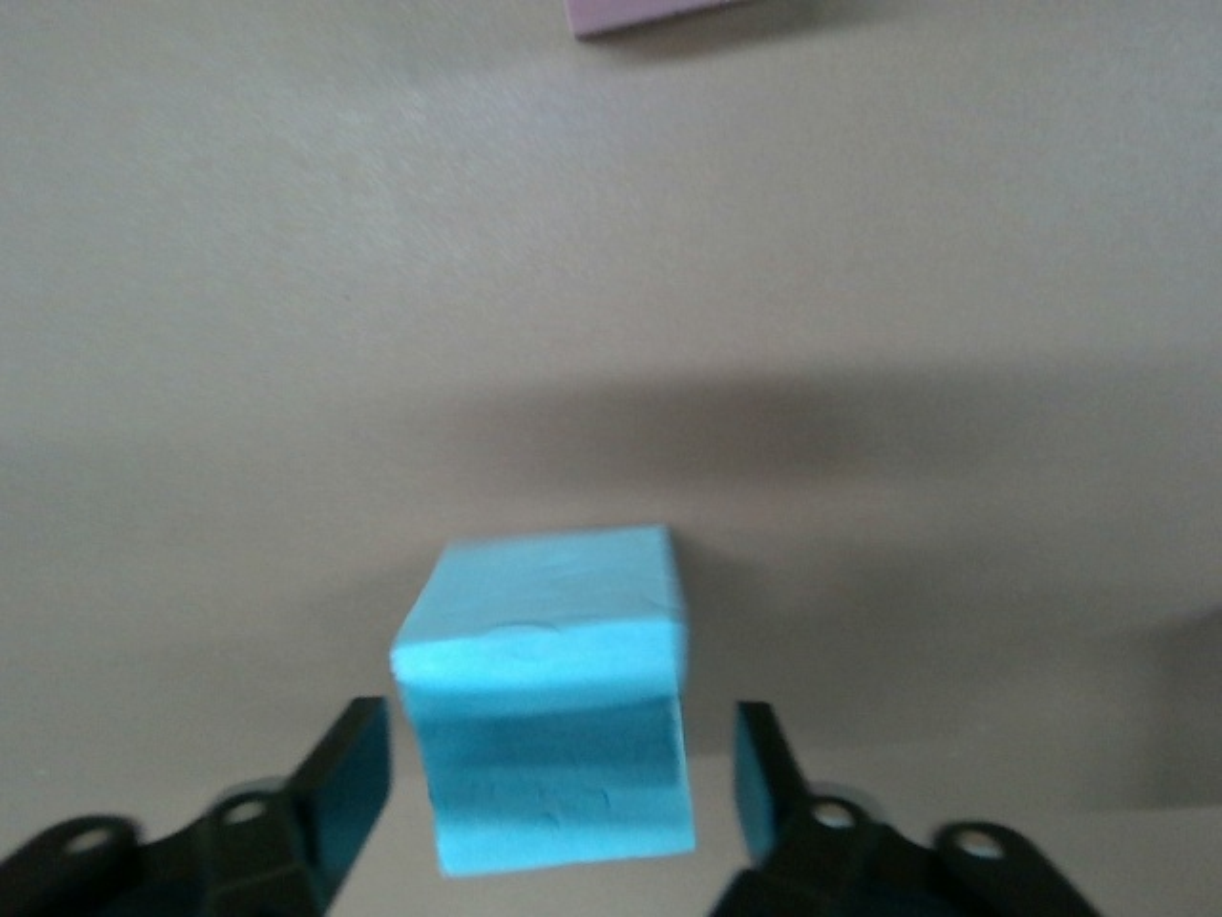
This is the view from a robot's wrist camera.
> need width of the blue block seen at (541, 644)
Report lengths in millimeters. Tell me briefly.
To fit around the blue block seen at (541, 644), the fingers should spread 61 mm.
